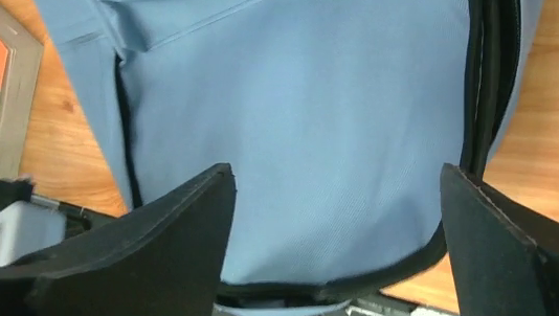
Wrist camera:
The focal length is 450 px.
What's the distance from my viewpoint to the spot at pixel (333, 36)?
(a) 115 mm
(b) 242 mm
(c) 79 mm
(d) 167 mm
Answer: (b) 242 mm
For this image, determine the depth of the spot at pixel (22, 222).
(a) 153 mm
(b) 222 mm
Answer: (b) 222 mm
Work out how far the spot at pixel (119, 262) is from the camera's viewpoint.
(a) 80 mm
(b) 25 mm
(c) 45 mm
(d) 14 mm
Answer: (a) 80 mm
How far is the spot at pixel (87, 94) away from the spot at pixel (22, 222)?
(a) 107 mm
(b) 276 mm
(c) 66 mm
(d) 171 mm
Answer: (d) 171 mm
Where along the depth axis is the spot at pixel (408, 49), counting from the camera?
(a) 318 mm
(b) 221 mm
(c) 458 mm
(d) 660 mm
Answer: (b) 221 mm
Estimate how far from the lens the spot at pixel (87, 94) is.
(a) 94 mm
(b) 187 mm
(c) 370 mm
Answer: (c) 370 mm
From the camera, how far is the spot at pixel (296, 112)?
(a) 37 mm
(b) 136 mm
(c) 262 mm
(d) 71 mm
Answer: (c) 262 mm
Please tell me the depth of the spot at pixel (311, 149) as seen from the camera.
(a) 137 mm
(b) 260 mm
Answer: (b) 260 mm
